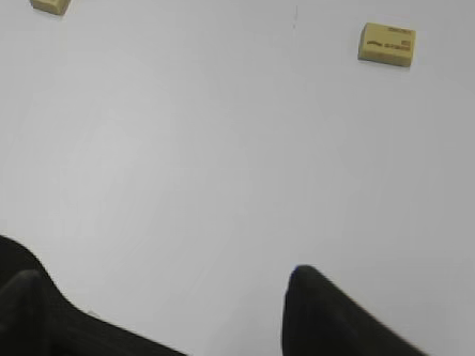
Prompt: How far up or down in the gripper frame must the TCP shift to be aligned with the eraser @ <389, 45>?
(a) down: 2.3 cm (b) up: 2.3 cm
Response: (b)

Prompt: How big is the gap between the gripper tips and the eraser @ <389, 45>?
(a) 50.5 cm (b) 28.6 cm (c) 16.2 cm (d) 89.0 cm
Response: (b)

